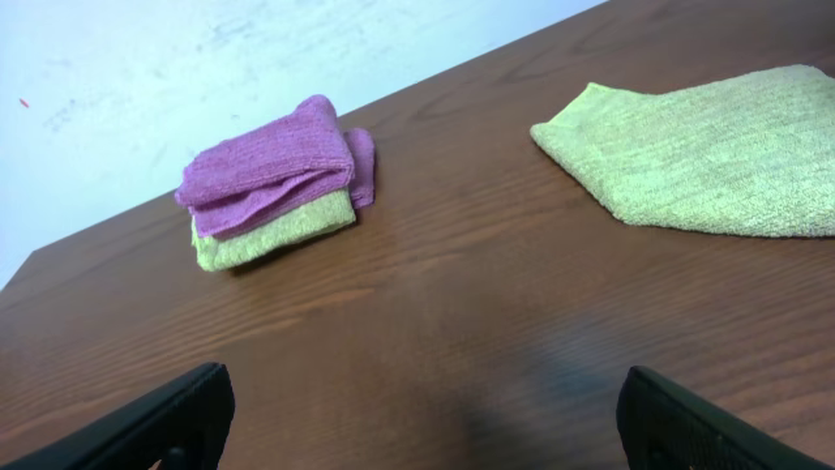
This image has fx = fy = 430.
Question: How far must the end effector move forward until its tips are level with the lime-green microfiber cloth at pixel (322, 216)?
Answer: 27.5 centimeters

Question: Measure the sideways offset of the lime-green microfiber cloth at pixel (322, 216) from the jaws.
Answer: Left: 8.7 centimeters

